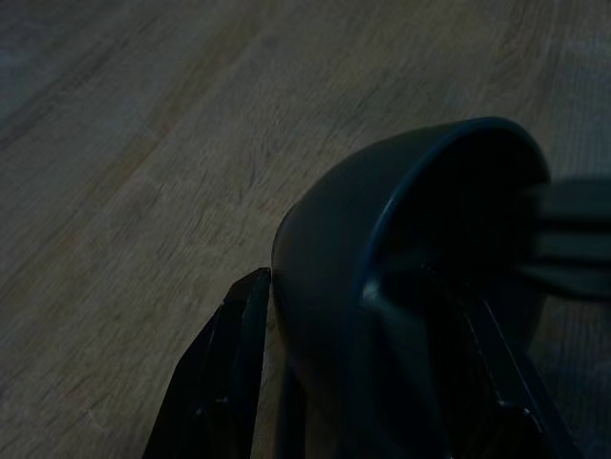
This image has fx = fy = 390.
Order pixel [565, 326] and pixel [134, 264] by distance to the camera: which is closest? Pixel [565, 326]
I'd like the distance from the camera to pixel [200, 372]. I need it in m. 0.070 m
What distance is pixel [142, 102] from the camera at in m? 0.245 m
